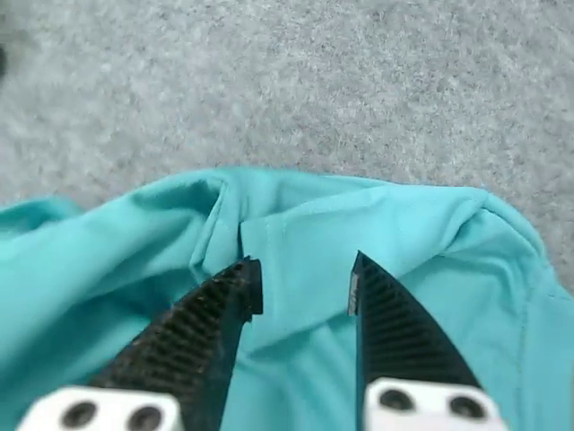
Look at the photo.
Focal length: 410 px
depth at point x=464, y=340 ... 17.2 centimeters
est. distance point x=553, y=235 to point x=204, y=96 ... 18.0 centimeters
depth reading for point x=204, y=96 ... 20.3 centimeters
point x=553, y=235 camera range ... 19.1 centimeters
more distant: point x=261, y=48 or point x=167, y=337 ... point x=261, y=48
distance from camera to point x=27, y=136 ... 19.9 centimeters
estimated depth of point x=511, y=94 ... 20.3 centimeters
point-to-point distance point x=511, y=94–point x=27, y=136 ... 23.9 centimeters
